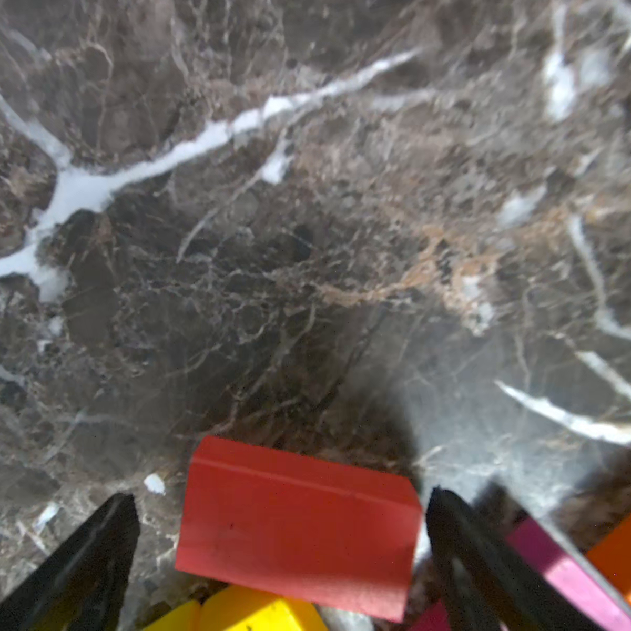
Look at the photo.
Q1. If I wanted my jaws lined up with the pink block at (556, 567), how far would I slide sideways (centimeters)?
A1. Right by 6.8 cm

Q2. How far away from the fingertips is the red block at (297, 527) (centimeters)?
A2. 0.7 cm

